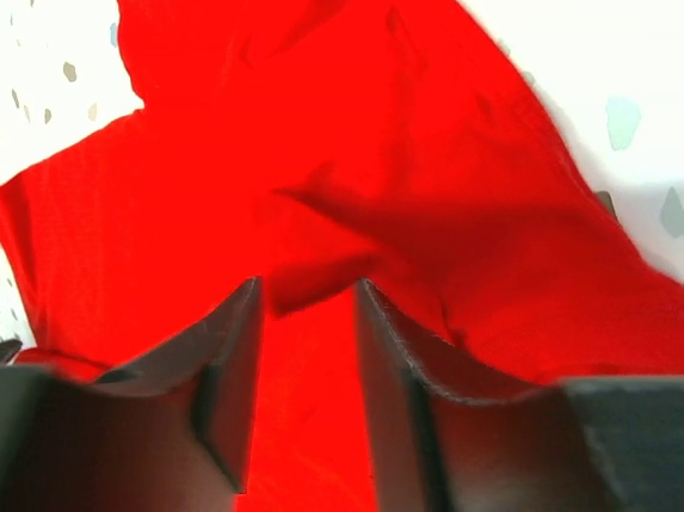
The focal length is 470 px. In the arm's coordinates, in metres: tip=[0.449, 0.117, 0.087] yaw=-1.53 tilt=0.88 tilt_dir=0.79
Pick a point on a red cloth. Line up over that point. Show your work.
Red cloth: at (334, 130)
Where the gripper would land: (413, 240)
Gap right in the picture ≈ -0.039 m
Gap up in the picture ≈ 0.045 m
Picture right, in the arm's axes = (cos(yaw), sin(yaw)) = (cos(-1.53), sin(-1.53)) = (0.041, -0.999)
Picture up, in the arm's axes = (-sin(yaw), cos(yaw)) = (0.999, 0.041)
Move = gap right * picture right + gap up * picture up = -0.039 * (0.041, -0.999) + 0.045 * (0.999, 0.041) = (0.043, 0.041) m
Target = tip + move = (0.449, 0.117) + (0.043, 0.041) = (0.492, 0.158) m
Distance to move = sqrt(0.043^2 + 0.041^2) = 0.059 m
Lined up before the move (within 0.02 m)? 0.059 >= 0.02, so no
